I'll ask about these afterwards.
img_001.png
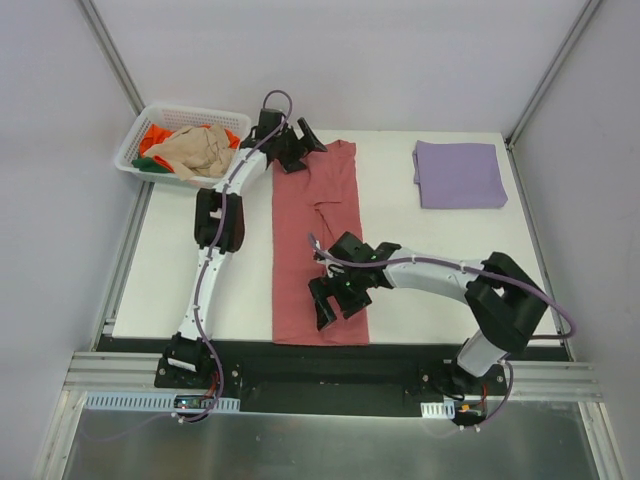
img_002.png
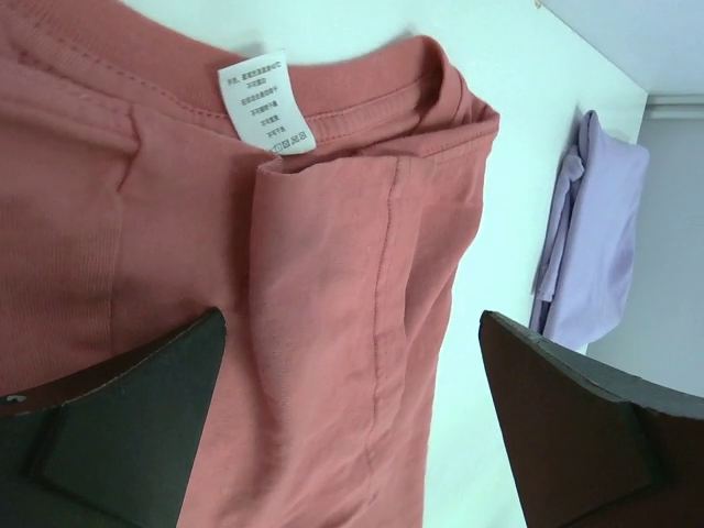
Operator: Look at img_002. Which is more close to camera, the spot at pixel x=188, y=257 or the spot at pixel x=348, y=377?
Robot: spot at pixel x=188, y=257
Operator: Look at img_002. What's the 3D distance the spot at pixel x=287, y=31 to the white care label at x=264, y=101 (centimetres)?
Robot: 2.9
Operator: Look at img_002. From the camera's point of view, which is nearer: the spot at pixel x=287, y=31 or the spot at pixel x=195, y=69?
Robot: spot at pixel x=195, y=69
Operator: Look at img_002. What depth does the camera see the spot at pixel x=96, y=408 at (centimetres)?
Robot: 7.7
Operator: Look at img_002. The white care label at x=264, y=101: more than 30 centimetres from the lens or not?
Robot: no
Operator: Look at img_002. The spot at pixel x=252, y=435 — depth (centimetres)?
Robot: 17.2
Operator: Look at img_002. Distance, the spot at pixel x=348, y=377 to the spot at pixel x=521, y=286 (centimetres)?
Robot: 23.2
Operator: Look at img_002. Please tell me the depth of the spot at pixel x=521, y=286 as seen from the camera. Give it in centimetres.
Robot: 37.8
